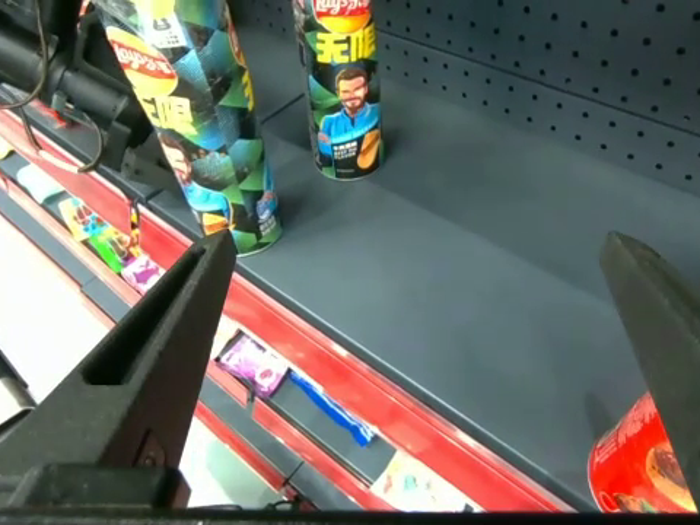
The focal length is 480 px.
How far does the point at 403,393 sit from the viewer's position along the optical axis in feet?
1.01

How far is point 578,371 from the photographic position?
1.005 ft

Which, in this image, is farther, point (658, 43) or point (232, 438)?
point (232, 438)

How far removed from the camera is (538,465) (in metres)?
0.27

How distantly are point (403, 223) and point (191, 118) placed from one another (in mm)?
188

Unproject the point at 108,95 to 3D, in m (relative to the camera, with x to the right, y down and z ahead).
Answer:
(-0.195, -0.136, 0.402)

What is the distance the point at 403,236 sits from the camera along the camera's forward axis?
393 mm

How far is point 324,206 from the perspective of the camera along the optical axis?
42.4cm

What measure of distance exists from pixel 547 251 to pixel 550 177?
91mm

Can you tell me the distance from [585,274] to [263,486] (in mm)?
992

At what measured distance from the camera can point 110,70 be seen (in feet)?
1.35

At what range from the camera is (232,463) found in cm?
116.2

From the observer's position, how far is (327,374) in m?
0.34

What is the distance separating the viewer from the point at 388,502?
0.64 meters

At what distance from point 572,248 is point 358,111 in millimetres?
203

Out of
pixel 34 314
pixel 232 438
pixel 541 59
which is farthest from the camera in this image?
pixel 34 314

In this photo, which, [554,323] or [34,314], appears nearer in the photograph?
[554,323]

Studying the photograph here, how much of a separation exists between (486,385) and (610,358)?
0.286 feet

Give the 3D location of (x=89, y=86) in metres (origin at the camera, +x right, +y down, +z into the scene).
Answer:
(-0.212, -0.143, 0.405)

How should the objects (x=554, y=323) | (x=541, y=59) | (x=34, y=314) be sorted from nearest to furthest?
(x=554, y=323) → (x=541, y=59) → (x=34, y=314)

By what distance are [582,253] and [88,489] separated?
0.38m

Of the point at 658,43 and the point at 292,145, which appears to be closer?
the point at 658,43

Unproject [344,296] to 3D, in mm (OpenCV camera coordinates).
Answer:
(-3, 26, 360)
